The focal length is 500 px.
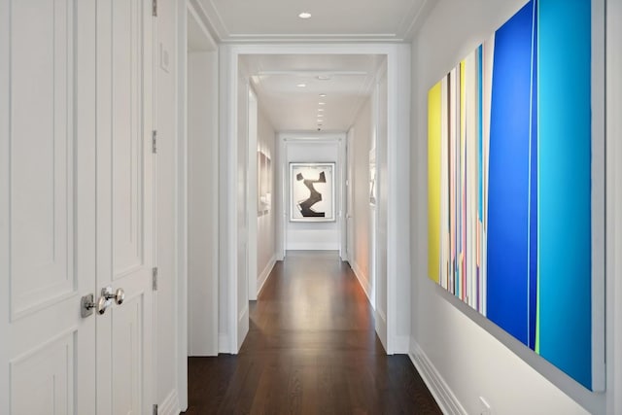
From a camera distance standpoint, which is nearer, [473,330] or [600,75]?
[600,75]

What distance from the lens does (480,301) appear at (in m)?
2.23

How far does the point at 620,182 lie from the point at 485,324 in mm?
1163

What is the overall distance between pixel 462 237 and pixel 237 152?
7.34 feet

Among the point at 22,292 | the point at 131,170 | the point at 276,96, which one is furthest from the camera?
the point at 276,96

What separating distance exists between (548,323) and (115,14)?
1.90 metres

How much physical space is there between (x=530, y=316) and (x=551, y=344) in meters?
0.16

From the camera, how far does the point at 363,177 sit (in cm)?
696

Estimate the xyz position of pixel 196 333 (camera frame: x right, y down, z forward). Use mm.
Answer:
(-903, 1000, 3994)

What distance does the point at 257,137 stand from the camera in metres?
6.52

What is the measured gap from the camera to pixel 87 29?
1.69 meters

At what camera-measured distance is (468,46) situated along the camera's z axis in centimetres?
254

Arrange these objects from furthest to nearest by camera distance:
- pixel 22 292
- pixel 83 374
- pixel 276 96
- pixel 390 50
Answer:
pixel 276 96
pixel 390 50
pixel 83 374
pixel 22 292

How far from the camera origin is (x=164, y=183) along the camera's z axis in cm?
266

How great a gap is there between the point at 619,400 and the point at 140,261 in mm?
1843

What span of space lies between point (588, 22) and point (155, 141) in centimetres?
186

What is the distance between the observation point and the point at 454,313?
2.82m

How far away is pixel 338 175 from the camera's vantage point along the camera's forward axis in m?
11.5

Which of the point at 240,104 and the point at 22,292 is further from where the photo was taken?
the point at 240,104

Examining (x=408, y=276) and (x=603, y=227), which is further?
(x=408, y=276)

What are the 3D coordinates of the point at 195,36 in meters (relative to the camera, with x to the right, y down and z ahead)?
(-0.82, -1.21, 3.59)

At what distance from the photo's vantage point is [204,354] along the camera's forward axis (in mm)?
4004

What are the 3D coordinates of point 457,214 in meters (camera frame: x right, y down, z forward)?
(0.75, 0.04, 2.60)
